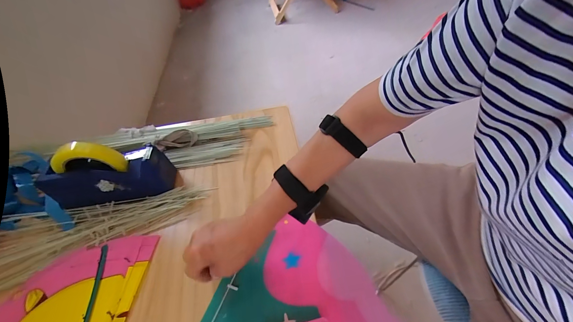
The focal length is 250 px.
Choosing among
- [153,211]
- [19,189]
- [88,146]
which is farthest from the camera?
[19,189]

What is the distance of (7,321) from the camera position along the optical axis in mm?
370

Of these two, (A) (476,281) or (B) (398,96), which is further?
(A) (476,281)

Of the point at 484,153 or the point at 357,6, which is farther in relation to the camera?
the point at 357,6

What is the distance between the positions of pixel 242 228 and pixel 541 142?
0.306 metres

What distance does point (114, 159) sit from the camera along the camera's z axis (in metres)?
0.446

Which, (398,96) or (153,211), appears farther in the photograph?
(153,211)

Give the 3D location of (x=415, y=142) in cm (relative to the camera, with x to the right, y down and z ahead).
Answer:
(25.8, -3.6, 50.0)

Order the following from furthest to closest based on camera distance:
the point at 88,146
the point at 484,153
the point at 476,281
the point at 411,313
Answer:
the point at 411,313
the point at 88,146
the point at 476,281
the point at 484,153

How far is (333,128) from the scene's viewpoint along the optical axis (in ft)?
1.043

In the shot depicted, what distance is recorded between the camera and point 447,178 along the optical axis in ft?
1.503

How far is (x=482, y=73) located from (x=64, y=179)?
0.600 m

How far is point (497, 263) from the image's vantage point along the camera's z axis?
31.6 centimetres

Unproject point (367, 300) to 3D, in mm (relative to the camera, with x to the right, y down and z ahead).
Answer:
(118, 202, 362)

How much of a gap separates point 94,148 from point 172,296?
0.908 feet

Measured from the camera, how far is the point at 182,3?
2.108m

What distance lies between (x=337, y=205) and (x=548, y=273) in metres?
0.320

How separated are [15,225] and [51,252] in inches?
4.57

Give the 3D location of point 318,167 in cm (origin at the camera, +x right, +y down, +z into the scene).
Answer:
(4.4, 0.9, 33.6)

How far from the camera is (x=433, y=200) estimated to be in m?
0.444

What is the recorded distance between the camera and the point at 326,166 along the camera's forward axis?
0.337 metres

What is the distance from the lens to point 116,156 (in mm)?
446

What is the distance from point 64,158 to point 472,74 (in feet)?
1.866
